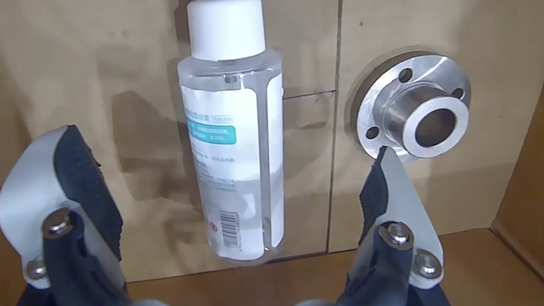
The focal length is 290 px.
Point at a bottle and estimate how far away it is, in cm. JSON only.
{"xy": [230, 78], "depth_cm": 10.2}
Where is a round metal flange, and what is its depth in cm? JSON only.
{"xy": [414, 106], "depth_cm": 13.3}
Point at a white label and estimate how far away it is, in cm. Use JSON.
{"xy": [235, 126], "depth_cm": 10.9}
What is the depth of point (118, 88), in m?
0.140
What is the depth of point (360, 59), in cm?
14.0
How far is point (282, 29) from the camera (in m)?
0.132
